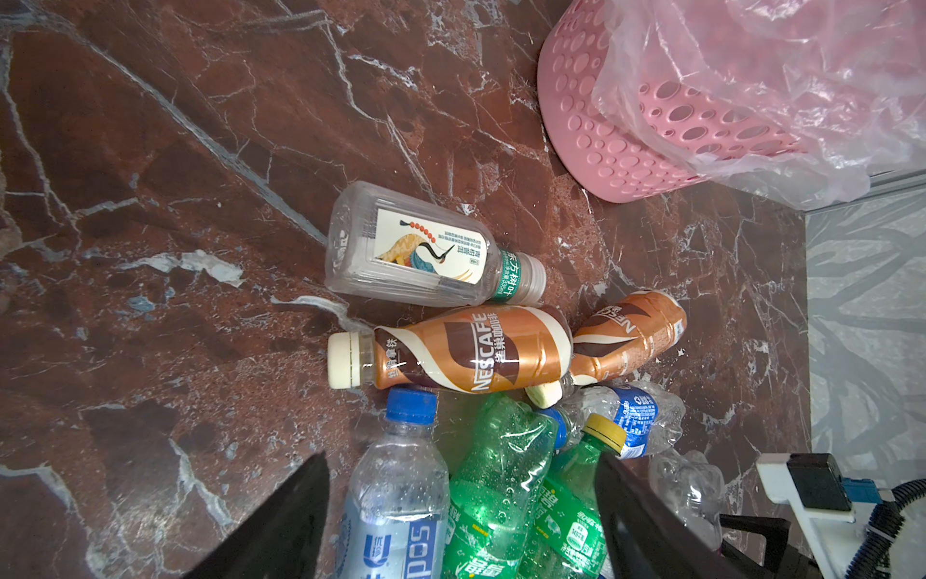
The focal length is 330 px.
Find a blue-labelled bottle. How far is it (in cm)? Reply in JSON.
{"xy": [393, 523], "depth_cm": 17.5}
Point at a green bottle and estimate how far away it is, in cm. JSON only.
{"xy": [497, 481], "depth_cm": 20.8}
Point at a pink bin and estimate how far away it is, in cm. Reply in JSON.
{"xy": [622, 172], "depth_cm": 30.8}
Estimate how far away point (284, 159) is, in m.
0.218
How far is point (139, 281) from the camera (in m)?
0.177
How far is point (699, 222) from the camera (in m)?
0.463
